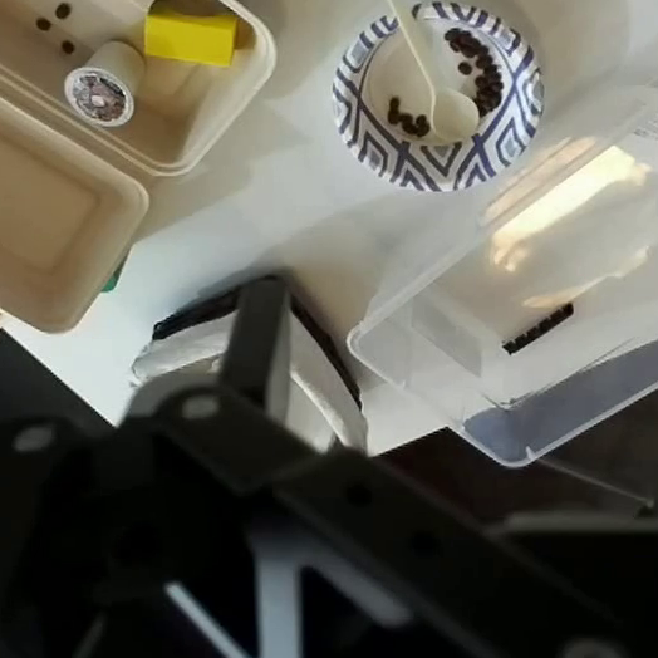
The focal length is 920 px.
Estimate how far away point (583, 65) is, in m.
0.673
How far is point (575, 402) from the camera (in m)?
0.854
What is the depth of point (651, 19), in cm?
65.0
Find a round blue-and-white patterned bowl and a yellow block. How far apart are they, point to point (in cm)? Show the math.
Round blue-and-white patterned bowl: at (428, 167), depth ≈ 70.4 cm
Yellow block: at (194, 39), depth ≈ 64.0 cm
Difference across the image ≈ 18.8 cm
Depth difference = 70.4 − 64.0 = 6.4 cm
Total distance = √(difference across the image² + depth difference²) = √(18.8² + 6.4²) = 19.9 cm
